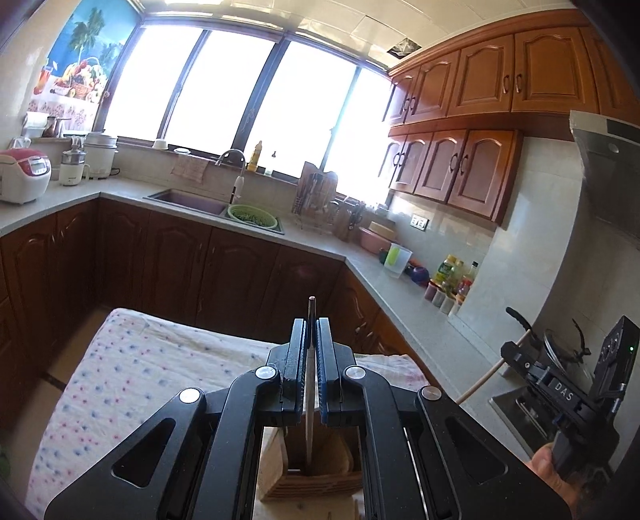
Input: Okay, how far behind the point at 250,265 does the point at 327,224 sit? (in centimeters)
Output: That's about 40.2cm.
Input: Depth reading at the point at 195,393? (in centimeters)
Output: Looks like 6.2cm.
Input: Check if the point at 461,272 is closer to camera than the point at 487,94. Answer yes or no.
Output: no
